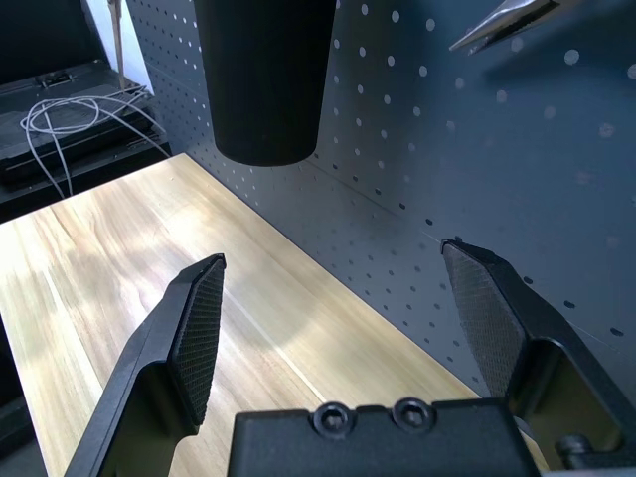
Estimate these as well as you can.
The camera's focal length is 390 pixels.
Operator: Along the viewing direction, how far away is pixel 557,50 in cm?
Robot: 15.7 centimetres
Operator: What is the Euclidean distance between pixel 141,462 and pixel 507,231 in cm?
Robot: 20.5 centimetres
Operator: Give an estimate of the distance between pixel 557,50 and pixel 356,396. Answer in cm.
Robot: 26.4 centimetres
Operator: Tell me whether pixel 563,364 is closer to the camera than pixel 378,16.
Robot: yes
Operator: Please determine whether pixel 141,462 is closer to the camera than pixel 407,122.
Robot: yes
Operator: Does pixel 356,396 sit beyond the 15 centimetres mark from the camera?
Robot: yes
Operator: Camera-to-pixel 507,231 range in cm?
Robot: 21.6 centimetres
